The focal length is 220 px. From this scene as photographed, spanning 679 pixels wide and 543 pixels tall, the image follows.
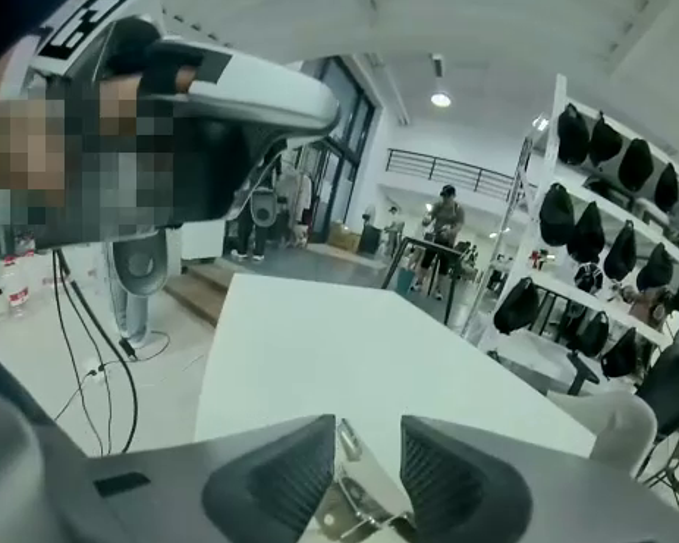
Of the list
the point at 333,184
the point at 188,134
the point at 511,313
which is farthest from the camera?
the point at 333,184

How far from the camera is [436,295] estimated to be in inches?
128.64

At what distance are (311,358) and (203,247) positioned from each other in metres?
2.63

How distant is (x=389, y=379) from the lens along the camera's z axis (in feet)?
1.13

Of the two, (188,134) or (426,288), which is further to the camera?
(426,288)

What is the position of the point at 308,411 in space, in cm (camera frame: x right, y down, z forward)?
(-4.3, 17.7, 24.8)

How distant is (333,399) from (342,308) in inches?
13.67

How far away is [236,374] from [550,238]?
1.10m

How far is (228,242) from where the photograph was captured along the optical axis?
2.92 metres

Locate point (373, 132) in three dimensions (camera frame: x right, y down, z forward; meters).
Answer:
(0.875, -3.992, 5.865)

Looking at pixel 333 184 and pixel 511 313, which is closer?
pixel 511 313

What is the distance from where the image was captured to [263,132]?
114 millimetres

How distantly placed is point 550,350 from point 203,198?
1561mm

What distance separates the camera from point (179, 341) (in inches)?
51.59

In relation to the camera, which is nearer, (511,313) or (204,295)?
(511,313)

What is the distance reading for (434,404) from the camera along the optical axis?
295 mm

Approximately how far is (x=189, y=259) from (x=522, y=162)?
3200mm

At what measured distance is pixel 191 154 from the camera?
0.351ft

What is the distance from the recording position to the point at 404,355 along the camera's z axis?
0.43m

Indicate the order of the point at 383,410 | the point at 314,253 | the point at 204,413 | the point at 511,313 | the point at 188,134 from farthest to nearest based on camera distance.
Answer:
1. the point at 314,253
2. the point at 511,313
3. the point at 383,410
4. the point at 204,413
5. the point at 188,134

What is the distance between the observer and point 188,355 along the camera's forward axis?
121.3cm

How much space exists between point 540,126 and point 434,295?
2.72m

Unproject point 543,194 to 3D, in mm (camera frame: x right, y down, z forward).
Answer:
(818, -350, 678)
